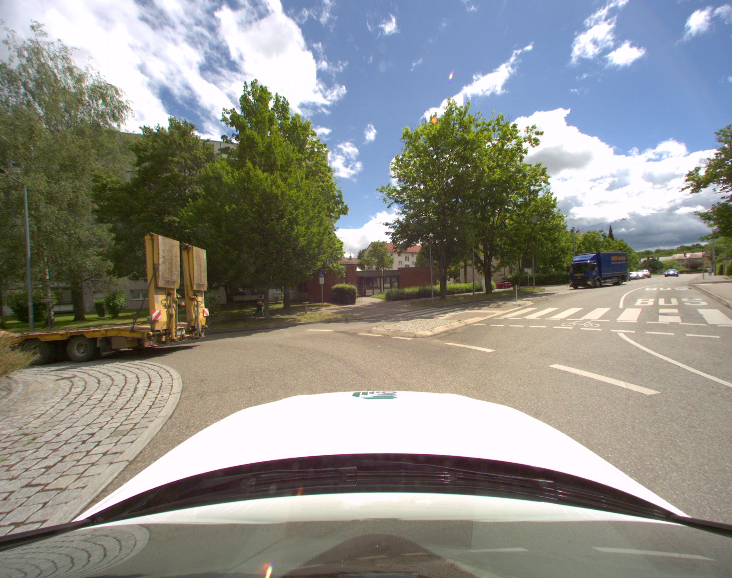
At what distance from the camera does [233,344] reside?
384 inches

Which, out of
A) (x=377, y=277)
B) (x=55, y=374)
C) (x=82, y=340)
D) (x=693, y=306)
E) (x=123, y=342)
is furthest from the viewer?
(x=377, y=277)

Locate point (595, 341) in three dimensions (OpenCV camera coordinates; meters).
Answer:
(5.33, 1.28, 6.51)

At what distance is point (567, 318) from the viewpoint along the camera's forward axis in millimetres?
10267

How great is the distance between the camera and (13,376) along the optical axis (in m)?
4.29

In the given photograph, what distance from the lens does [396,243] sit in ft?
84.4

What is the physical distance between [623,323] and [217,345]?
13355 millimetres

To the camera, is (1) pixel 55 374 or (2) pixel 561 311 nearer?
(1) pixel 55 374

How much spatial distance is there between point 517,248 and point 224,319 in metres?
26.6

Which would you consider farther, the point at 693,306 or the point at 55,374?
the point at 693,306

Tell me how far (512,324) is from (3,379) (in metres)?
12.0

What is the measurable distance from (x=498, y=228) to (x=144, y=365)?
28.7 meters

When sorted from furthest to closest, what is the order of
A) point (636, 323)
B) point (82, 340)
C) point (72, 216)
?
point (72, 216), point (82, 340), point (636, 323)

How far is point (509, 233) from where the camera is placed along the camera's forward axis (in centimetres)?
2449

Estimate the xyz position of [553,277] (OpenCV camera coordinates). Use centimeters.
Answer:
(2951, -157, 4425)

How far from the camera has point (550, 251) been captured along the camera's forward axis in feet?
159

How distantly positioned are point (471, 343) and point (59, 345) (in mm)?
11671

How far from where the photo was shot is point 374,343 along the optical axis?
8.11m

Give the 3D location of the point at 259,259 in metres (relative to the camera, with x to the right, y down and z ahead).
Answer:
(-5.62, -1.40, 13.81)

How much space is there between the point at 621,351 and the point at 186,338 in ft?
37.7

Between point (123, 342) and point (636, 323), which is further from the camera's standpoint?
point (636, 323)

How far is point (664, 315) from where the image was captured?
941 cm

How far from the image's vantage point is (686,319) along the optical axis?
8641mm
